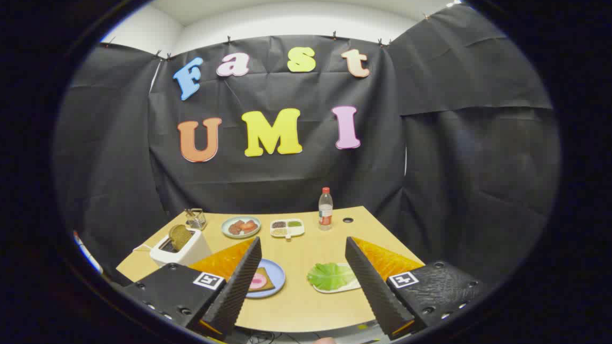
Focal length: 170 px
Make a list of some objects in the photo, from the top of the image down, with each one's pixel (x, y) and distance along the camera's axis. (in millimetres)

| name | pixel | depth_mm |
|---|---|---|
| orange letter | [353, 57] | 1012 |
| yellow letter | [301, 59] | 982 |
| yellow letter | [284, 127] | 1025 |
| orange letter | [188, 150] | 926 |
| plastic bottle | [325, 202] | 725 |
| white divided tray | [294, 227] | 752 |
| blue plate | [276, 273] | 428 |
| green lettuce | [328, 276] | 394 |

